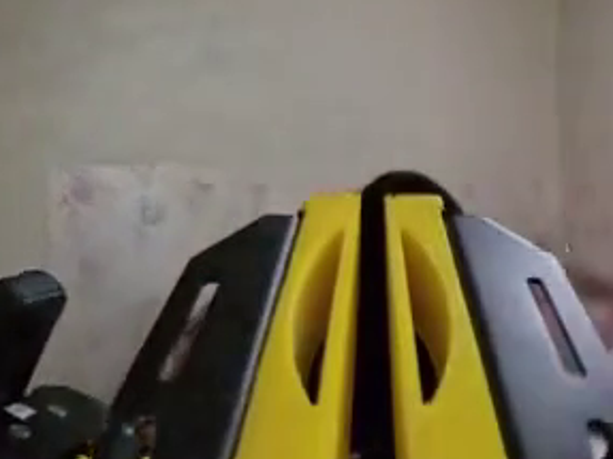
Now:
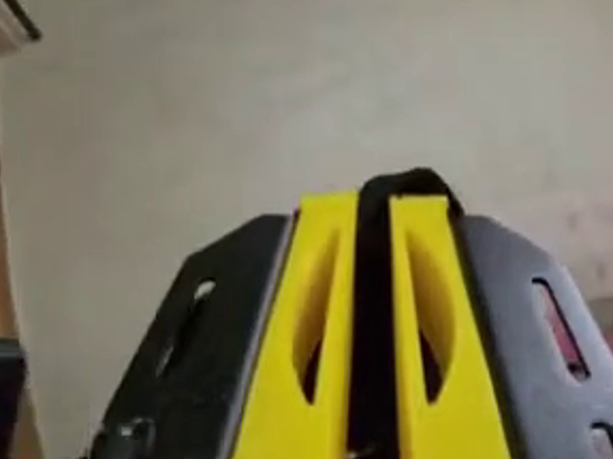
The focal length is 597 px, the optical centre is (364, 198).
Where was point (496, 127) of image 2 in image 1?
[316, 94]
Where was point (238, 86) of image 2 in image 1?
[73, 16]
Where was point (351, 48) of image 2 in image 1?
out of view
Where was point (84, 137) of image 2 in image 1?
out of view
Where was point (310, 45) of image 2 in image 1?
out of view
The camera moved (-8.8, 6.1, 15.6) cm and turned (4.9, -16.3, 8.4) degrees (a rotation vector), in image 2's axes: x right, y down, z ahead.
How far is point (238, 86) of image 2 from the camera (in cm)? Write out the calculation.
In image 1: (73, 16)
Lens distortion: too large to triangulate
Depth by eye ≈ 272.7 cm
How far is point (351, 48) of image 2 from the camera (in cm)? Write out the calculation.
In image 1: out of view, so can't triangulate
Depth by eye ≈ 285.1 cm
